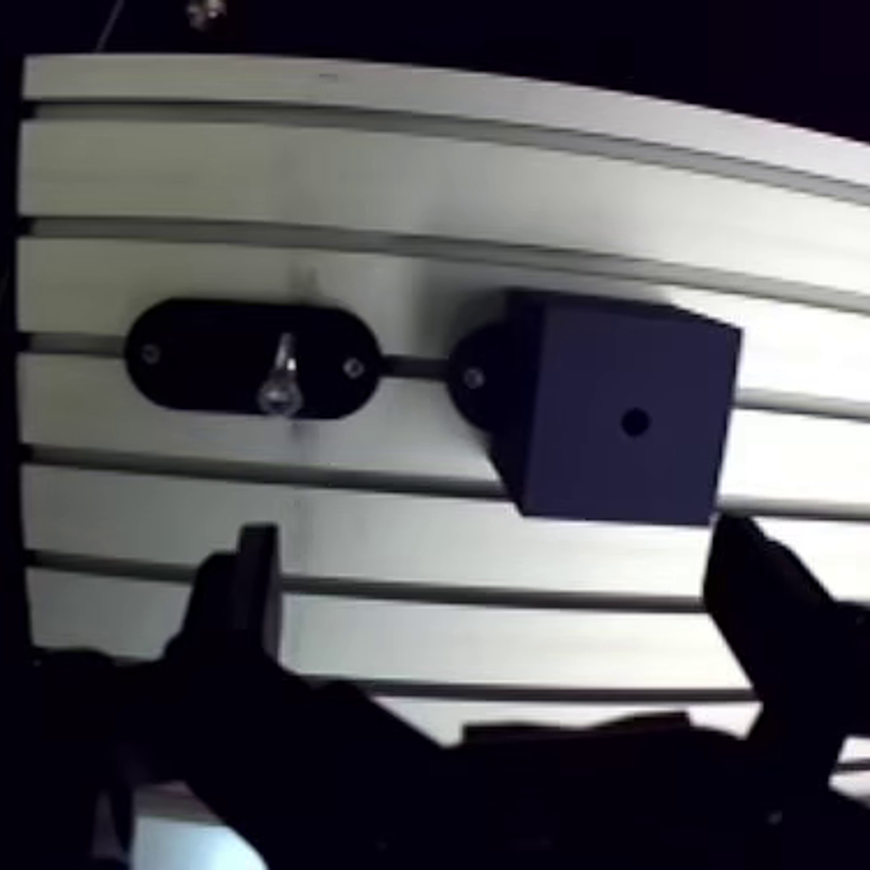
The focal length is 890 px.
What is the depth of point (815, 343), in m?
0.359
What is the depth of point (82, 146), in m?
0.344
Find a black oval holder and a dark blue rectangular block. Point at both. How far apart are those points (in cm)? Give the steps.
Black oval holder: at (204, 359), depth ≈ 35.0 cm
Dark blue rectangular block: at (614, 413), depth ≈ 29.8 cm
Gap in the image plane ≈ 15.0 cm
Depth gap = 35.0 - 29.8 = 5.2 cm
Total distance = sqrt(gap in the image plane^2 + depth gap^2) = sqrt(15.0^2 + 5.2^2) = 15.9 cm
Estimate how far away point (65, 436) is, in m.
0.375
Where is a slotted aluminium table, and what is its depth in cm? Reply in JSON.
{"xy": [521, 142], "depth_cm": 34.9}
